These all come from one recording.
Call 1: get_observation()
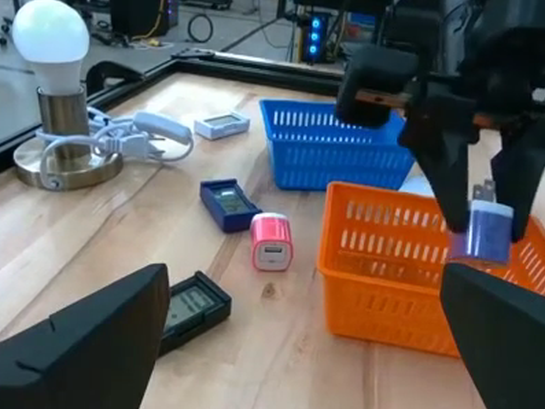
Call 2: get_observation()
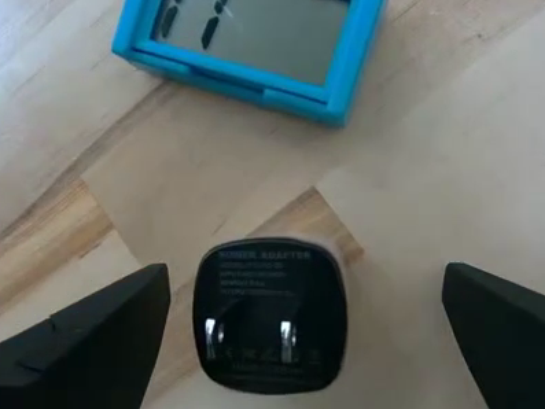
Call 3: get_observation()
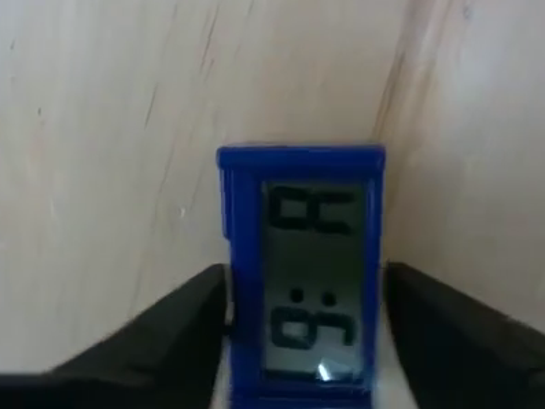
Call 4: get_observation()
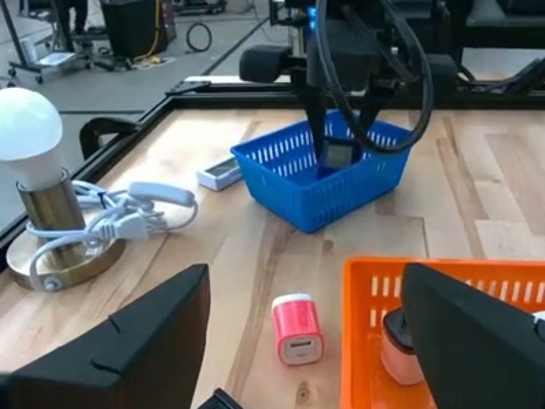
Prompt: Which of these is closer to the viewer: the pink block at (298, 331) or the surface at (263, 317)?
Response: It's the pink block at (298, 331).

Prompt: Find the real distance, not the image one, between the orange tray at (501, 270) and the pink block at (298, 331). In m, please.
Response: Around 0.125 meters, point to point.

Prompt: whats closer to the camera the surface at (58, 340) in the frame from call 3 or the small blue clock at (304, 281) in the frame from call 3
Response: That would be the small blue clock at (304, 281) in the frame from call 3.

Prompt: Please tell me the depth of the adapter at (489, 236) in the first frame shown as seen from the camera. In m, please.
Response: The adapter at (489, 236) in the first frame shown sits about 0.246 meters away.

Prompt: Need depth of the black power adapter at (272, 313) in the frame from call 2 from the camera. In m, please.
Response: Around 0.082 meters.

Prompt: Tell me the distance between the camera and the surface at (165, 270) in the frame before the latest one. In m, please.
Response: It's 0.110 meters away.

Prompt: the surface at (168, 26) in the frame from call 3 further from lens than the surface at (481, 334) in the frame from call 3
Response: yes

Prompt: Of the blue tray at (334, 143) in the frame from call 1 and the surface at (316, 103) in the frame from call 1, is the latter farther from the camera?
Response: yes

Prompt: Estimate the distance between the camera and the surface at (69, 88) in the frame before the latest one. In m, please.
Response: Maybe 0.103 meters.

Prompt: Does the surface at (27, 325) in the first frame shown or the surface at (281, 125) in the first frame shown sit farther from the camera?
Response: My answer is the surface at (281, 125) in the first frame shown.

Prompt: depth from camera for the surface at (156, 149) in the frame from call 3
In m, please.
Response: 0.103 meters or so.

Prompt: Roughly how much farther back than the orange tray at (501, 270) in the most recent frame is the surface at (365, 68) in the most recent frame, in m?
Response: It's 0.061 meters farther away.

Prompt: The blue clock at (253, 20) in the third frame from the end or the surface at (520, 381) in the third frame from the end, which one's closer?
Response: It looks like the surface at (520, 381) in the third frame from the end is nearer.

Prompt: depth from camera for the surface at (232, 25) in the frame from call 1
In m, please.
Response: The surface at (232, 25) in the frame from call 1 sits about 5.151 meters away.

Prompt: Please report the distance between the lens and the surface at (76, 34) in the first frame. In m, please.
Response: The surface at (76, 34) in the first frame sits about 0.367 meters away.

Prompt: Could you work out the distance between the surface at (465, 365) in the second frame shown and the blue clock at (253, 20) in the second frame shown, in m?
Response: ~0.097 meters

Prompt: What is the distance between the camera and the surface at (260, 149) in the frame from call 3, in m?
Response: Somewhere near 0.089 meters.

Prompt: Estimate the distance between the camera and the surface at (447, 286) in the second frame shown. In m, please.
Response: The surface at (447, 286) in the second frame shown sits about 0.107 meters away.

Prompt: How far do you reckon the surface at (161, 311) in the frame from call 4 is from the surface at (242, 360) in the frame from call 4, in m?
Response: 0.226 meters or so.

